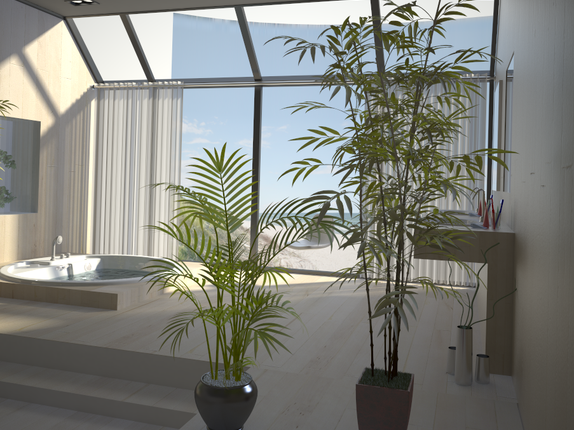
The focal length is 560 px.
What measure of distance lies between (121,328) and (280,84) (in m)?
3.21

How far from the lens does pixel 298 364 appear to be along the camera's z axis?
3197mm

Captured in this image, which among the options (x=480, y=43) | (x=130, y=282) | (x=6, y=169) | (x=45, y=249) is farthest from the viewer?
(x=480, y=43)

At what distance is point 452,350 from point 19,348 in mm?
2611

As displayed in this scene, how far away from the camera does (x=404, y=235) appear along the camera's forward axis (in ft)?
18.6

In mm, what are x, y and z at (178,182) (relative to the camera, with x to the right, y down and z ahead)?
(-1240, -374, 6457)

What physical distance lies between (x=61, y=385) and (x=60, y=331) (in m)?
0.53

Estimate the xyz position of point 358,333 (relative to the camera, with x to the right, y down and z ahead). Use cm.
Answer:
(48, 80, 386)

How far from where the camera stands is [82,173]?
261 inches

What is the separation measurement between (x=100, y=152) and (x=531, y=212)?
550 centimetres

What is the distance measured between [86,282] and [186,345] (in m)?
1.47

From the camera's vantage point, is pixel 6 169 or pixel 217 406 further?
pixel 6 169

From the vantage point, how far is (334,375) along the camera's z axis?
3049 mm

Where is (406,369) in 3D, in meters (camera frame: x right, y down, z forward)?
(0.66, 0.85, 3.16)

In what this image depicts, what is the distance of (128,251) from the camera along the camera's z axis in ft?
21.8

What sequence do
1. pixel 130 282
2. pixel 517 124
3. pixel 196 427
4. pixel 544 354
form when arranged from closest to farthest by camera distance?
pixel 544 354 → pixel 196 427 → pixel 517 124 → pixel 130 282

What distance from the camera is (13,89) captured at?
18.1 feet

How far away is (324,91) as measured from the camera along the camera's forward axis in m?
16.2

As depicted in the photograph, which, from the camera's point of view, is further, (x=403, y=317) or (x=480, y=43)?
(x=480, y=43)

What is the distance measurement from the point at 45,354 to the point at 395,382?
2.33 metres

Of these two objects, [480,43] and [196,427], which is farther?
[480,43]

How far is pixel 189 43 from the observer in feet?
51.0

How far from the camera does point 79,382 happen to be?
3313 mm
